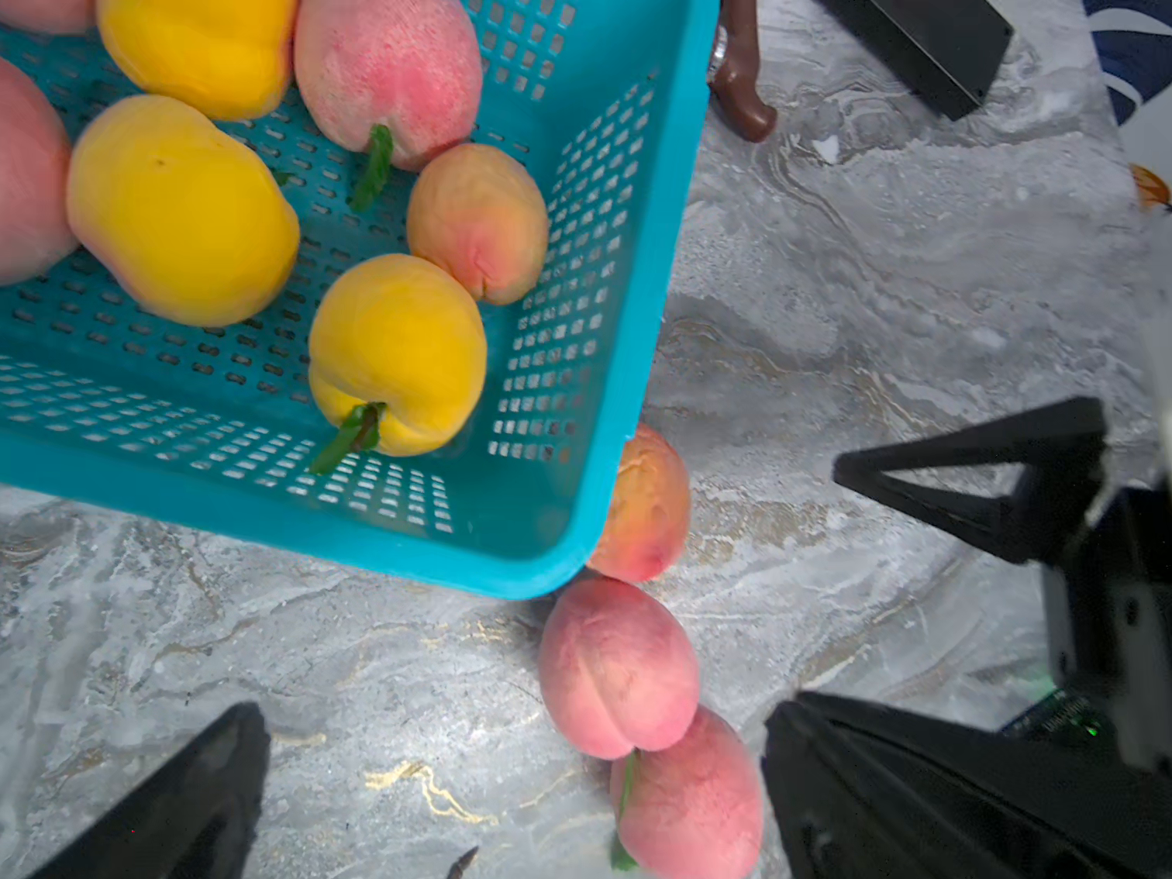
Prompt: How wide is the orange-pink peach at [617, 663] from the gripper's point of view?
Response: 7.1 cm

